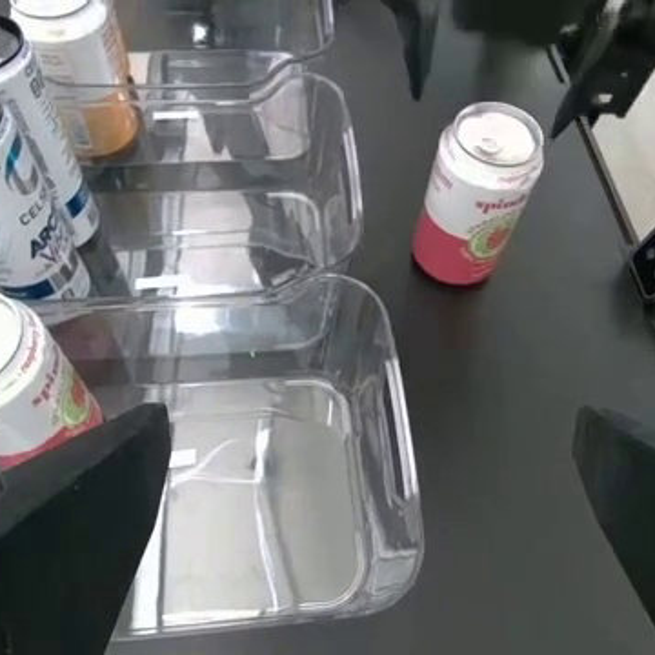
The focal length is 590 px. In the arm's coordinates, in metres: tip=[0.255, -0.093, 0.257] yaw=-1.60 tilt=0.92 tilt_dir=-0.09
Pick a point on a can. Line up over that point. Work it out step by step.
Can: at (490, 157)
Going straight down, the gripper lands at: (313, 616)
Gap right in the picture ≈ 0.095 m
Gap up in the picture ≈ 0.230 m
Picture right, in the arm's axes = (cos(yaw), sin(yaw)) = (cos(-1.60), sin(-1.60)) = (-0.029, -1.000)
Picture up, in the arm's axes = (-sin(yaw), cos(yaw)) = (1.000, -0.029)
Move = gap right × picture right + gap up × picture up = 0.095 × (-0.029, -1.000) + 0.230 × (1.000, -0.029) = (0.227, -0.102) m
Goal = tip + move = (0.255, -0.093) + (0.227, -0.102) = (0.482, -0.195) m
Distance to move = √(0.227² + (-0.102)²) = 0.249 m
Lined up to begin with (within 0.02 m)? 0.249 ≥ 0.02, so no
